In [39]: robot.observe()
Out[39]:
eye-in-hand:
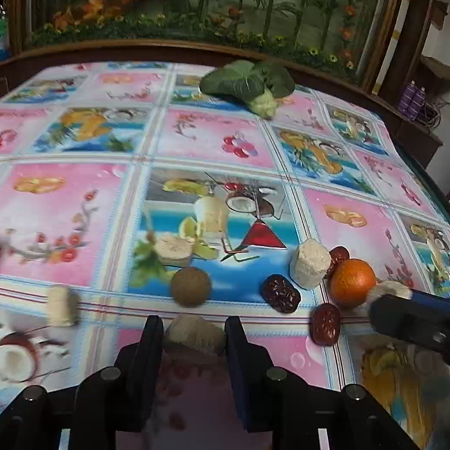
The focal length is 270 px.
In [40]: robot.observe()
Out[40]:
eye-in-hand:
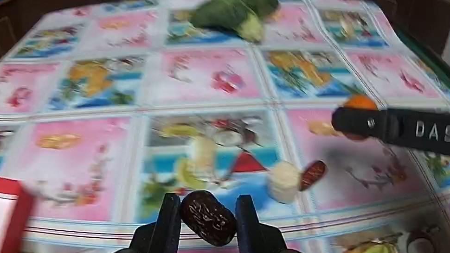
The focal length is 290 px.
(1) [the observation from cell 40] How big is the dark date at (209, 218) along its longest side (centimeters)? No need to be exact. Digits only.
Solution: 3
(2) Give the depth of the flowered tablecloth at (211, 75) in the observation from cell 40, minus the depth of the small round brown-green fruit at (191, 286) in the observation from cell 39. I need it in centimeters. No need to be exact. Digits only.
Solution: 22
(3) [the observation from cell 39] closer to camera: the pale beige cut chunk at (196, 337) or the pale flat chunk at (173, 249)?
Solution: pale beige cut chunk
